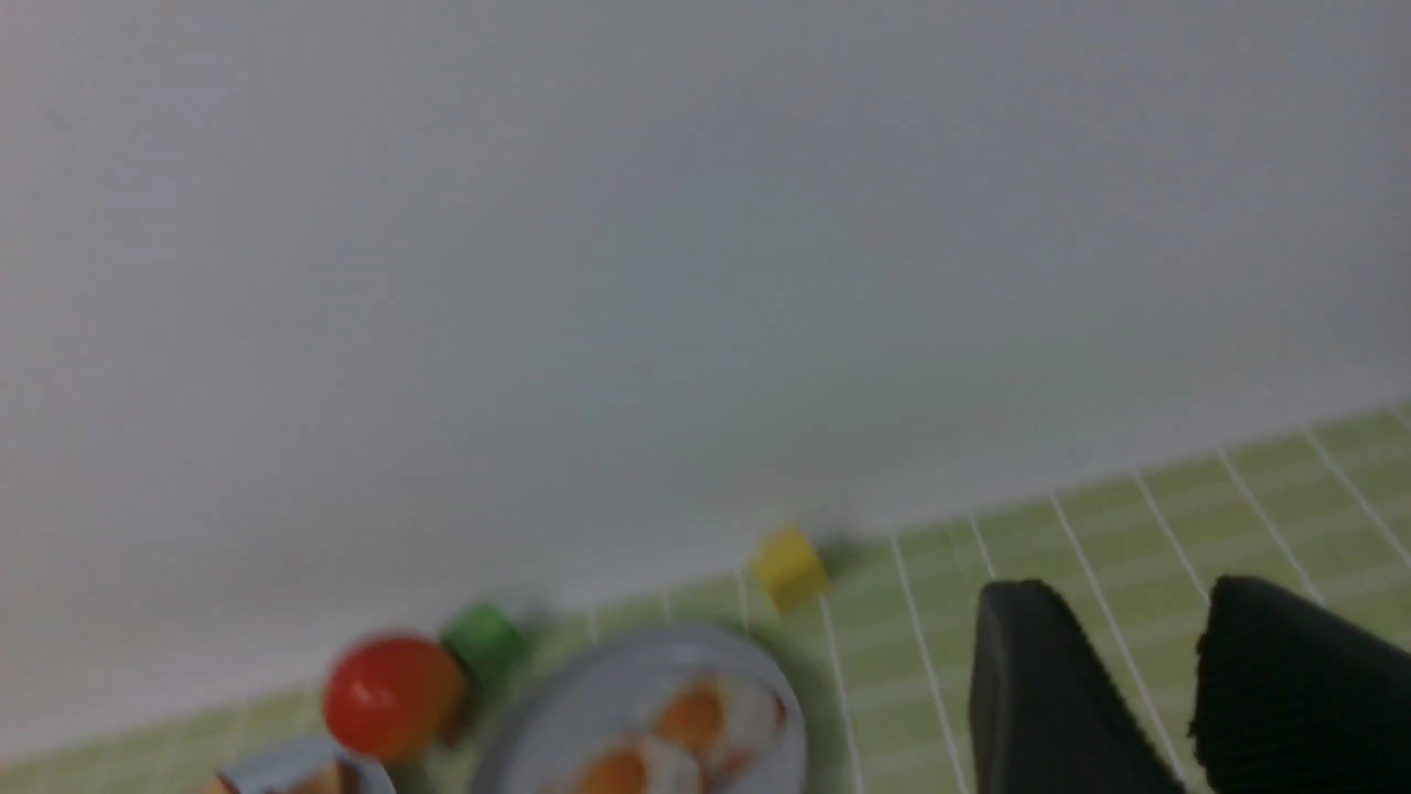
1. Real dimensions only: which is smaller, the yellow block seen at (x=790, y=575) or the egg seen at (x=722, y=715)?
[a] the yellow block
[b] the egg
a
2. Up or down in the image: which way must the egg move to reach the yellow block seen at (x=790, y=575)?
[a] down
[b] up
b
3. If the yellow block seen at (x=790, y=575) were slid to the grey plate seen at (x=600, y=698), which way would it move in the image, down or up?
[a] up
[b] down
b
